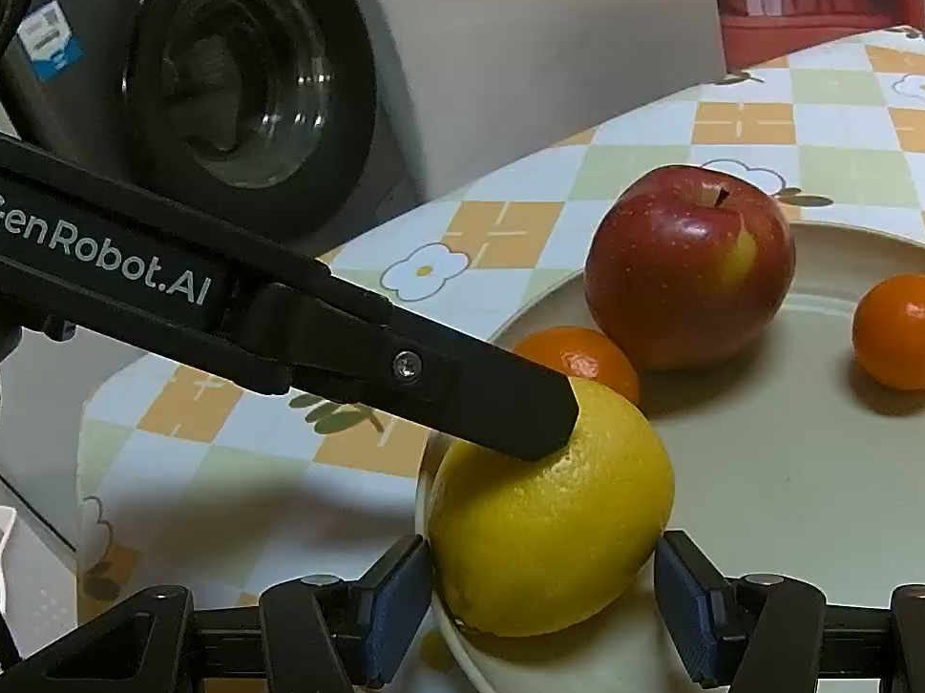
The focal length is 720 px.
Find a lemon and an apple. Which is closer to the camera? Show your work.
Lemon: at (536, 546), depth ~ 14.5 cm
Apple: at (689, 262), depth ~ 19.1 cm
Depths: 14.5 < 19.1
Closer: lemon
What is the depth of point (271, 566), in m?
0.22
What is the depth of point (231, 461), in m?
0.26
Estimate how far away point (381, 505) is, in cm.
22.9
